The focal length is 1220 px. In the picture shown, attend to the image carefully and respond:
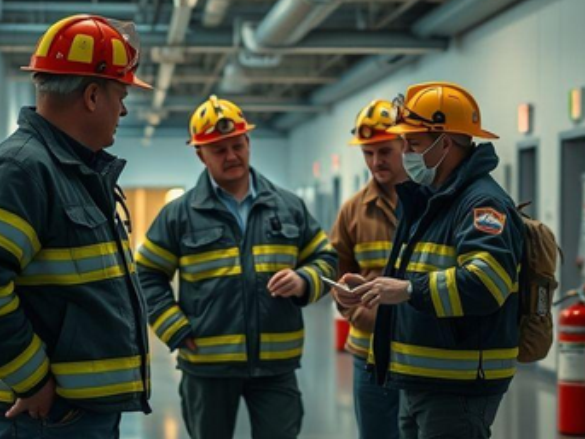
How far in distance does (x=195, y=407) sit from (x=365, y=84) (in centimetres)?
1455

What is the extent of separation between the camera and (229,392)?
445 cm

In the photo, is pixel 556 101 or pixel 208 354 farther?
pixel 556 101

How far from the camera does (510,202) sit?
3564 mm

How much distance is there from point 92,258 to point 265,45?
1066 centimetres

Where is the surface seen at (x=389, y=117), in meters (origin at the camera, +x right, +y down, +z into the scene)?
(0.40, -0.42, 5.03)

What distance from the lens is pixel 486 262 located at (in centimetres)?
336

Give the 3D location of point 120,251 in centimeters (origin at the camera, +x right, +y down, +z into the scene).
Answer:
(-41, 8, 292)

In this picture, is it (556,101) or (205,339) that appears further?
(556,101)

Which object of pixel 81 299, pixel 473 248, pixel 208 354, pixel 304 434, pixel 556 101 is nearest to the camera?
pixel 81 299

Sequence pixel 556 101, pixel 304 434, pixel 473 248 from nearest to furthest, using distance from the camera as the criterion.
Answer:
pixel 473 248, pixel 304 434, pixel 556 101

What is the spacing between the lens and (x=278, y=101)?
22.9 metres

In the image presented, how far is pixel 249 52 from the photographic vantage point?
14619 mm

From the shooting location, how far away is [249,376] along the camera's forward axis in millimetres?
4405

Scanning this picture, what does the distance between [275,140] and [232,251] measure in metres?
25.7

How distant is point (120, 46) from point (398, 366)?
1286 mm

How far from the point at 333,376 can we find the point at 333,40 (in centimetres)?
453

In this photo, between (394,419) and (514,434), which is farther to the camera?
(514,434)

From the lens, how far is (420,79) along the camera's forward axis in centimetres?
1586

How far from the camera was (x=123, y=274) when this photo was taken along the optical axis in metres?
2.92

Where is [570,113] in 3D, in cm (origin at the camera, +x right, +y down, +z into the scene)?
(232, -88, 1030)

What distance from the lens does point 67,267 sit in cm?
276

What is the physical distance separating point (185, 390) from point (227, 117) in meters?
1.03
